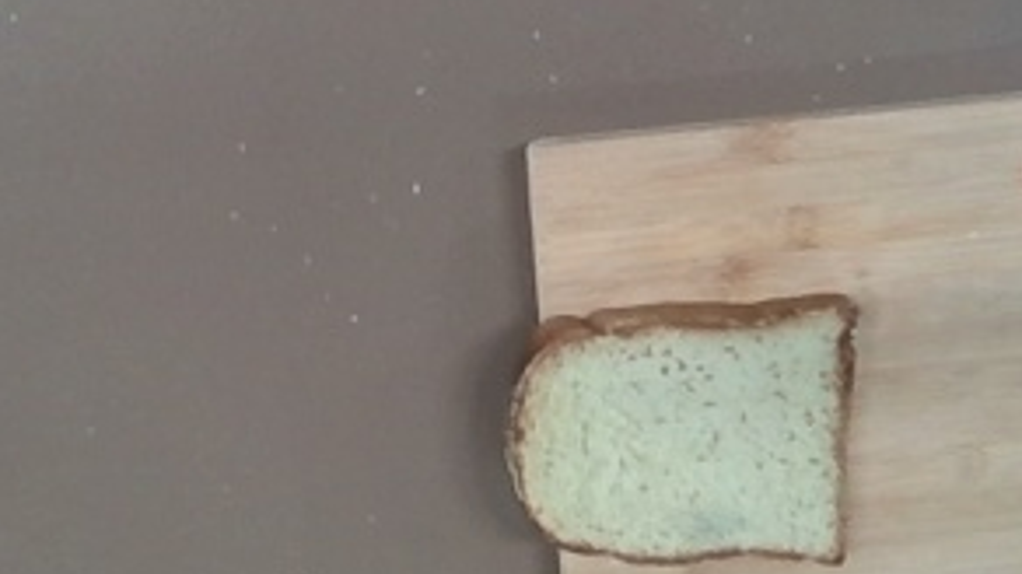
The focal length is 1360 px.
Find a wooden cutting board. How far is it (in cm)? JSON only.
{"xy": [890, 208], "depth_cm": 56.0}
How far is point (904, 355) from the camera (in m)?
0.573
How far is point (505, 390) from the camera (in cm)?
59.0
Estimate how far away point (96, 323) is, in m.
0.580
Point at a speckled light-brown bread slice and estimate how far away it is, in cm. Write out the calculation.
Location: (680, 428)
Edges: (509, 428), (845, 428)
Span in the image = 845 − 509 = 336 px
True span ≈ 13.9 cm
Depth = focal length × true span ÷ span in the image = 1360 × 13.9 ÷ 336 = 56.3 cm
